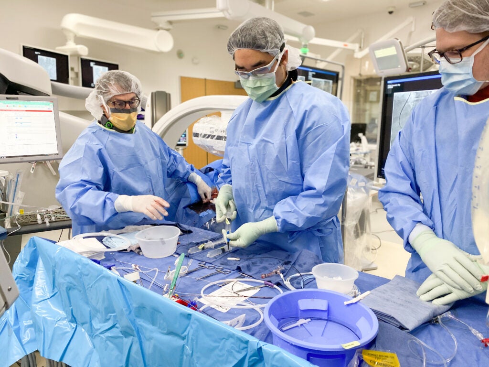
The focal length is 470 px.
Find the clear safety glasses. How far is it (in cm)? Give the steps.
Location: (260, 69)
Opposite edges: (239, 76), (283, 54)
Size in the image = √((283 - 239)² + (76 - 54)²) = 49 px
Actual size ≈ 18.3 cm
Depth = focal length × actual size / size in the image = 470 × 18.3 / 49 = 175.5 cm
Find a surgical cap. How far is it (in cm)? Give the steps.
Location: (263, 39)
Opposite edges: (234, 29), (300, 53)
Size in the image = √((300 - 234)² + (53 - 29)²) = 70 px
Actual size ≈ 25.4 cm
Depth = focal length × actual size / size in the image = 470 × 25.4 / 70 = 170.5 cm
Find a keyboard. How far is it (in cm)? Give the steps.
Location: (38, 217)
Opposite edges: (5, 223), (67, 214)
Size in the image = √((67 - 5)² + (223 - 214)²) = 63 px
Actual size ≈ 32.2 cm
Depth = focal length × actual size / size in the image = 470 × 32.2 / 63 = 240.2 cm
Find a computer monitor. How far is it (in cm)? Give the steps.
Location: (401, 107)
Opposite edges: (377, 177), (419, 73)
Size in the image = √((419 - 377)² + (177 - 73)²) = 112 px
Actual size ≈ 64.7 cm
Depth = focal length × actual size / size in the image = 470 × 64.7 / 112 = 271.5 cm
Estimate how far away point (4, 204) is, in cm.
256.8
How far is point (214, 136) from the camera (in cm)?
257.2
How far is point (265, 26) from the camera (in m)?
1.708
